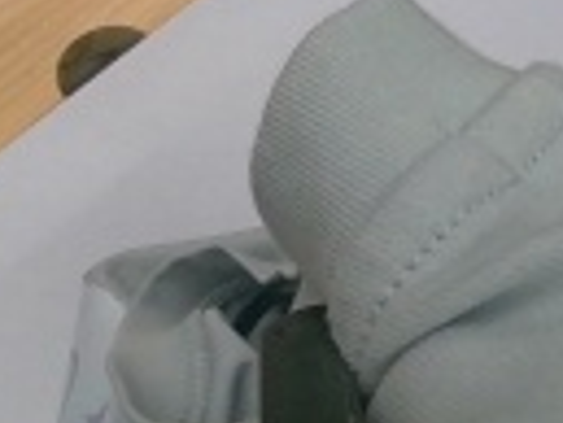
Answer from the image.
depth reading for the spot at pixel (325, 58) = 11 centimetres
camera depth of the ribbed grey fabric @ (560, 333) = 9 centimetres
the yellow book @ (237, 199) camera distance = not in view
